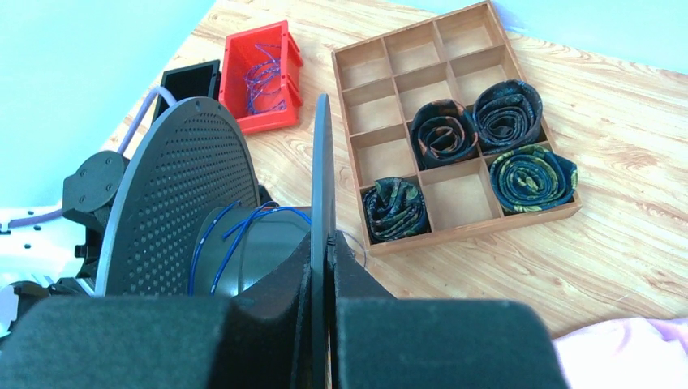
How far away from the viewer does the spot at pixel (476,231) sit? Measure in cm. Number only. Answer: 43.8
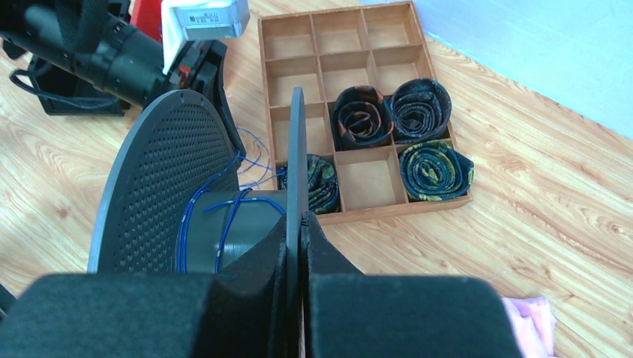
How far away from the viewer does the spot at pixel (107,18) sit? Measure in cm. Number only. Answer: 23.9
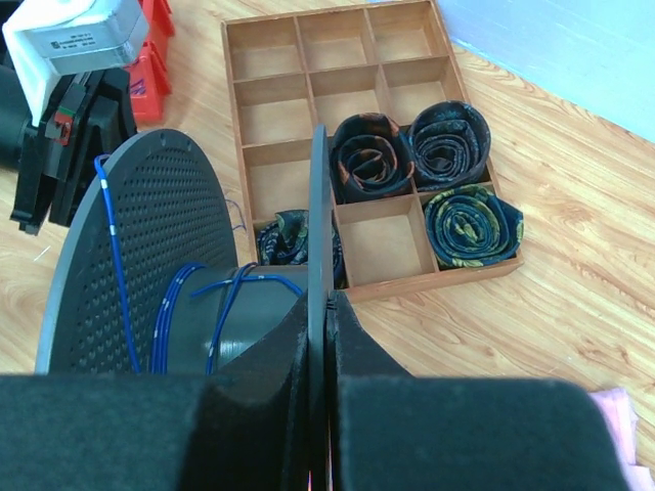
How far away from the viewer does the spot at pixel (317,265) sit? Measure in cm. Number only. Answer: 11.3
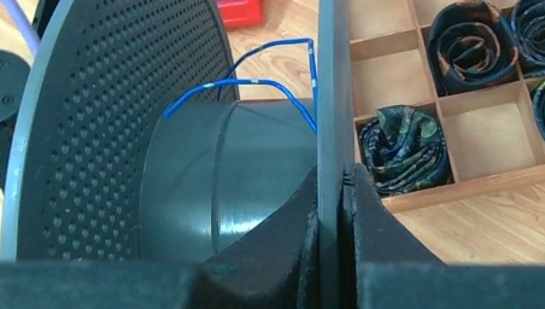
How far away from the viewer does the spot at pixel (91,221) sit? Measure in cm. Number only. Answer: 14.2
